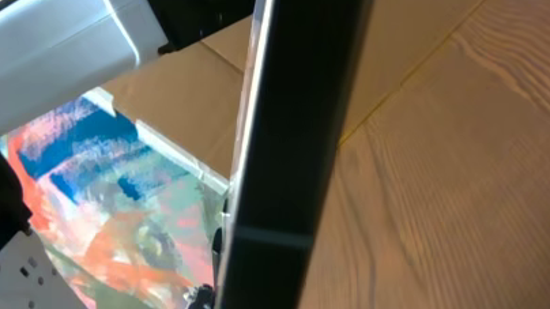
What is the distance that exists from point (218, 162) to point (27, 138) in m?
0.416

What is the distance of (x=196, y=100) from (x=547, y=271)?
62.0 centimetres

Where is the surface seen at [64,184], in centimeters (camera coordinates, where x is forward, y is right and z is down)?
(93.1, -46.6, 6.6)

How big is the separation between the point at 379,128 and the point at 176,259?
55.3 centimetres

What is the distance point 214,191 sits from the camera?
923mm

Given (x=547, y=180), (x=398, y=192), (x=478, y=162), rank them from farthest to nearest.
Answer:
(x=398, y=192) → (x=478, y=162) → (x=547, y=180)

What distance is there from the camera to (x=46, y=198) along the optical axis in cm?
94.8

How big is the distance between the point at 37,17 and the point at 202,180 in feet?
2.403

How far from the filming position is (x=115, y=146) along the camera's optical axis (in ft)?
2.916

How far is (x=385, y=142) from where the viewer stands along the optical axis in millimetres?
695

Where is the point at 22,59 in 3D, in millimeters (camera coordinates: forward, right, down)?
(202, -123, -47)

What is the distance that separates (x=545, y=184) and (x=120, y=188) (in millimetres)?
777

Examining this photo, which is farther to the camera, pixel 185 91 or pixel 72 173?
pixel 72 173

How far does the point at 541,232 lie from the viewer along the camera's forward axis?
0.371 meters

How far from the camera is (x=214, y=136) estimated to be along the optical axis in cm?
85.7

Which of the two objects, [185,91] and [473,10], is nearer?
[473,10]

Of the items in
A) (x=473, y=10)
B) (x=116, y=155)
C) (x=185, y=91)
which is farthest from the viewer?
(x=116, y=155)

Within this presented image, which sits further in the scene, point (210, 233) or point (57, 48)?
point (210, 233)

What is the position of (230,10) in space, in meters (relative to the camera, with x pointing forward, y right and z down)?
(0.191, -0.019, -0.062)

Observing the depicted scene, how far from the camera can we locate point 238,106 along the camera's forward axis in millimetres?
827

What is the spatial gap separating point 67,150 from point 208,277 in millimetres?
430

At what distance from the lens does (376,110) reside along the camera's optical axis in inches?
31.62

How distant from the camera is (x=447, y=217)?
1.552 ft
